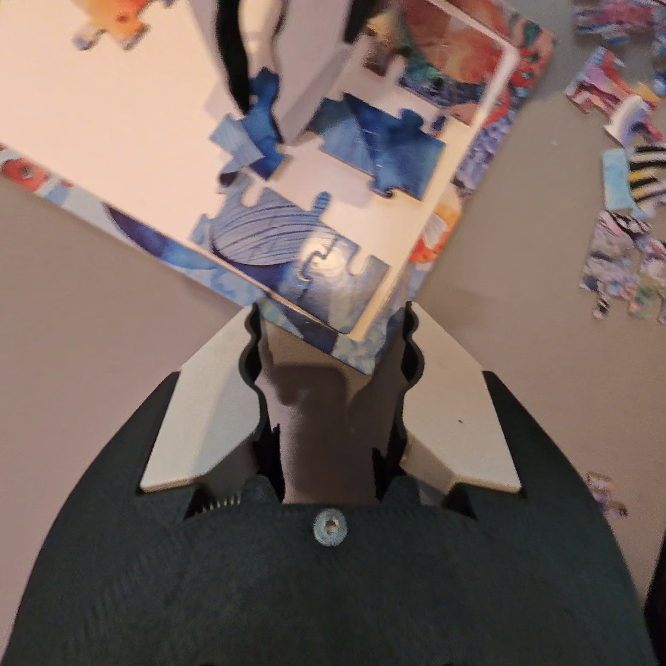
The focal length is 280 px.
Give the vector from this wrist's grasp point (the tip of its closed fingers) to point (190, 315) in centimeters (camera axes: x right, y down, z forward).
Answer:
(-7.8, 0.6, 0.2)

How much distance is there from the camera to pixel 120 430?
0.07 meters

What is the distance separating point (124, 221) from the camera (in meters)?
0.15

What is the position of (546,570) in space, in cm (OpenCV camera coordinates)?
(3.6, 4.0, 4.7)

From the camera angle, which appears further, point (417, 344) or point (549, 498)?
point (417, 344)

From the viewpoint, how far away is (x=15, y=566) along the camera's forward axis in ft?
0.50

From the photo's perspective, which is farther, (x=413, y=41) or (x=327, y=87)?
(x=413, y=41)

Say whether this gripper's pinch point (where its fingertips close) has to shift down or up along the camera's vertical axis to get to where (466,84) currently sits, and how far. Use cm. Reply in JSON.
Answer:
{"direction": "up", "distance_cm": 12.4}

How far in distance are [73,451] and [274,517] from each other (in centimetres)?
16.9

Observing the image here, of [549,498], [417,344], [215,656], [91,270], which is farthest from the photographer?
[91,270]

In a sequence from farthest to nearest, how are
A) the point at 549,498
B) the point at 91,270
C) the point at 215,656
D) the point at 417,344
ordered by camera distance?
the point at 91,270 > the point at 417,344 > the point at 549,498 > the point at 215,656

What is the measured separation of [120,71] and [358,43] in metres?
0.12

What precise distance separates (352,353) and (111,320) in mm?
132

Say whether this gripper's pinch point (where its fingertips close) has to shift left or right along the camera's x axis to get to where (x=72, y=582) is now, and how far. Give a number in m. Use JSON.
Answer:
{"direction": "left", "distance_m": 0.043}

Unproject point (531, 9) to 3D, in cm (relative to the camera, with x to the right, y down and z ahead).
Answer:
(11.1, -18.1, 15.6)

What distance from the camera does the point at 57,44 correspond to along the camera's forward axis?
0.14 metres

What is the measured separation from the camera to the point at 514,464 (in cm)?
6.3

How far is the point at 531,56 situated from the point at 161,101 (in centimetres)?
20.5

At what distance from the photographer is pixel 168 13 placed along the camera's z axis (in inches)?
5.65

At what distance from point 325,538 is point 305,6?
0.14 m

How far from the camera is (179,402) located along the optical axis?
0.08 meters

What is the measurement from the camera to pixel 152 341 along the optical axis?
15.3cm

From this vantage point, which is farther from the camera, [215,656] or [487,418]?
[487,418]

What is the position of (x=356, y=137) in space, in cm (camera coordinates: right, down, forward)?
(1.3, -10.8, 15.4)

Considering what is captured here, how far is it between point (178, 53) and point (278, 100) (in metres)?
0.08

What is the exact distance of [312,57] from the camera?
0.09 m

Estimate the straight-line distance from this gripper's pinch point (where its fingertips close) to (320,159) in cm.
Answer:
8.0
